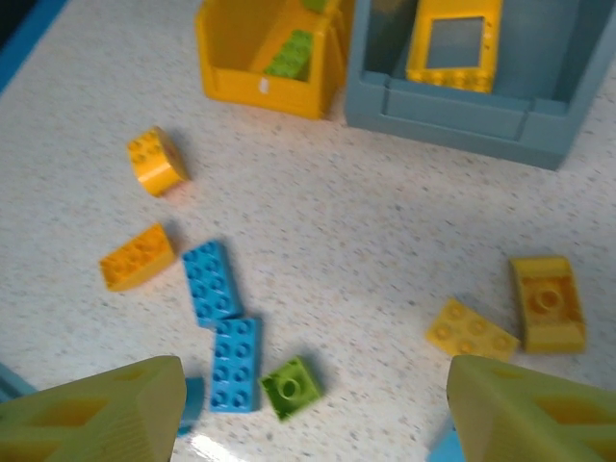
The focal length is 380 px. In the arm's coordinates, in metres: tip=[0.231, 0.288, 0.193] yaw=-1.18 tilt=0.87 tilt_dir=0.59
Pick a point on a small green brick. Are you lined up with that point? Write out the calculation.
Small green brick: pixel (292, 389)
Going straight down, the gripper lands at: (376, 382)
Offset right in the picture ≈ -0.054 m
Offset up in the picture ≈ -0.004 m
Picture right, in the arm's axes = (cos(yaw), sin(yaw)) = (cos(-1.18), sin(-1.18)) = (0.381, -0.925)
Picture up, in the arm's axes = (-sin(yaw), cos(yaw)) = (0.925, 0.381)
Move = offset right × picture right + offset up × picture up = -0.054 × (0.381, -0.925) + (-0.004) × (0.925, 0.381) = (-0.024, 0.048) m
Target = tip + move = (0.231, 0.288) + (-0.024, 0.048) = (0.207, 0.336) m
Distance to move = √((-0.024)² + 0.048²) = 0.054 m
Lined up (within 0.02 m)? 0.054 ≥ 0.02, so no
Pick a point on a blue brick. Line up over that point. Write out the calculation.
Blue brick: pixel (234, 387)
Going straight down, the gripper lands at: (376, 382)
Offset right in the picture ≈ -0.096 m
Offset up in the picture ≈ -0.003 m
Picture right, in the arm's axes = (cos(yaw), sin(yaw)) = (cos(-1.18), sin(-1.18)) = (0.381, -0.925)
Picture up, in the arm's axes = (-sin(yaw), cos(yaw)) = (0.925, 0.381)
Move = offset right × picture right + offset up × picture up = -0.096 × (0.381, -0.925) + (-0.003) × (0.925, 0.381) = (-0.039, 0.088) m
Target = tip + move = (0.231, 0.288) + (-0.039, 0.088) = (0.192, 0.376) m
Distance to move = √((-0.039)² + 0.088²) = 0.096 m
Lined up before moving (within 0.02 m)? 0.096 ≥ 0.02, so no
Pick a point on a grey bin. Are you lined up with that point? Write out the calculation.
Grey bin: pixel (556, 47)
Going straight down, the gripper lands at: (376, 382)
Offset right in the picture ≈ 0.165 m
Offset up in the picture ≈ 0.252 m
Picture right, in the arm's axes = (cos(yaw), sin(yaw)) = (cos(-1.18), sin(-1.18)) = (0.381, -0.925)
Picture up, in the arm's axes = (-sin(yaw), cos(yaw)) = (0.925, 0.381)
Move = offset right × picture right + offset up × picture up = 0.165 × (0.381, -0.925) + 0.252 × (0.925, 0.381) = (0.296, -0.057) m
Target = tip + move = (0.231, 0.288) + (0.296, -0.057) = (0.527, 0.231) m
Distance to move = √(0.296² + (-0.057)²) = 0.301 m
Lined up (within 0.02 m)? 0.301 ≥ 0.02, so no
